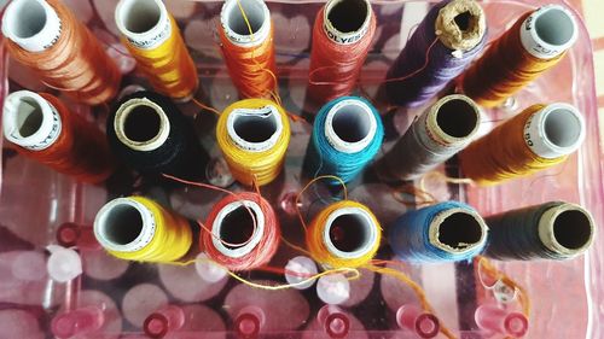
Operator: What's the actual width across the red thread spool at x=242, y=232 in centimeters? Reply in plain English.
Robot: That'd be about 2.5 centimeters.
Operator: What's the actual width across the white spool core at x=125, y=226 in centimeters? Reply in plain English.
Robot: That'd be about 1.9 centimeters.
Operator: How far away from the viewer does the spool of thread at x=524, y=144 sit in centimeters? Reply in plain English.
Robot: The spool of thread at x=524, y=144 sits about 26.6 centimeters away.
